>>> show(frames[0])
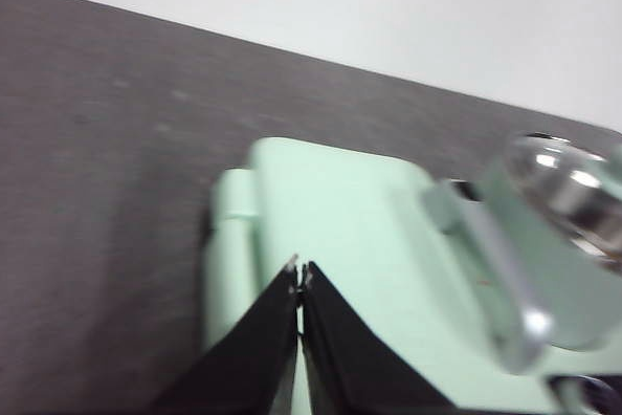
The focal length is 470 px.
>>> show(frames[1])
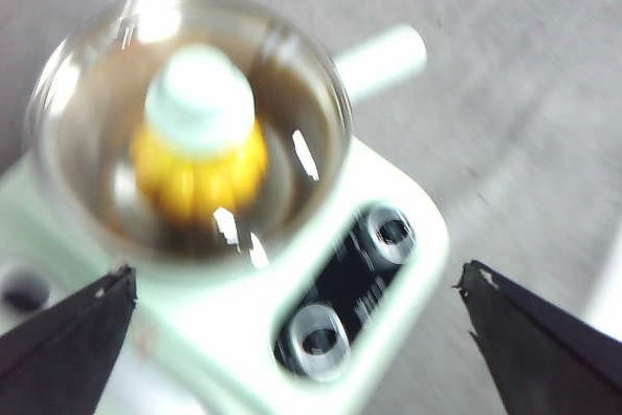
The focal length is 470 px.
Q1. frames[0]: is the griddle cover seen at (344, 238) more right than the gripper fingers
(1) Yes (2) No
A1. 1

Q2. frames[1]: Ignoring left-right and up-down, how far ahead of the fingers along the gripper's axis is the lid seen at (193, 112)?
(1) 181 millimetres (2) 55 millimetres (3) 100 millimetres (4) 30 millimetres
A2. 3

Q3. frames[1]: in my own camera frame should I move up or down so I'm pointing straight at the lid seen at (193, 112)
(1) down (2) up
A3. 2

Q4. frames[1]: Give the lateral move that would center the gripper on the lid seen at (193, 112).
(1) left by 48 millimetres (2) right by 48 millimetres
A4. 1

